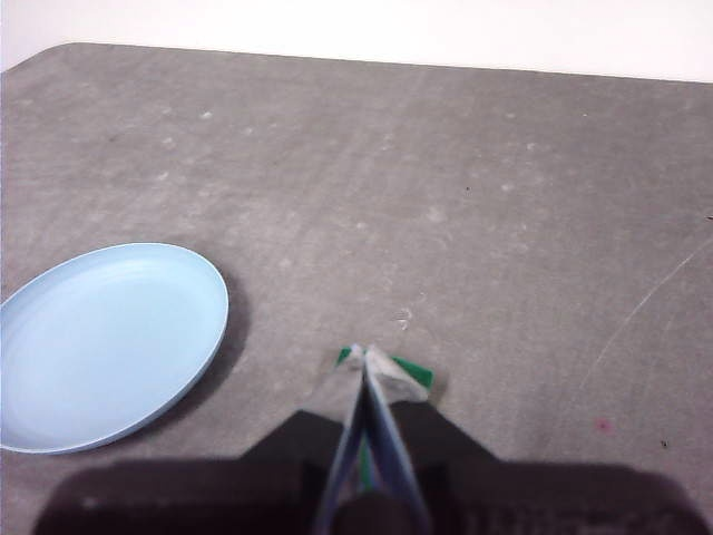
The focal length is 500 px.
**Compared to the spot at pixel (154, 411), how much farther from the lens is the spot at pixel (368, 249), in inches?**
5.4

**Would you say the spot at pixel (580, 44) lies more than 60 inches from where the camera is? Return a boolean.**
false

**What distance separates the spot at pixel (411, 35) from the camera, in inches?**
28.7

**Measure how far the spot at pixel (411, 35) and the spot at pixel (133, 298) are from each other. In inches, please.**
21.1

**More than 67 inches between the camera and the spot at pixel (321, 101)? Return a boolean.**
false

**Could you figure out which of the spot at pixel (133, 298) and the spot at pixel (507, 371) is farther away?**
spot at pixel (133, 298)

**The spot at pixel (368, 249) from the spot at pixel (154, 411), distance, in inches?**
9.0

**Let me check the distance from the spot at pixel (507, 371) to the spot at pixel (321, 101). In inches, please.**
18.5

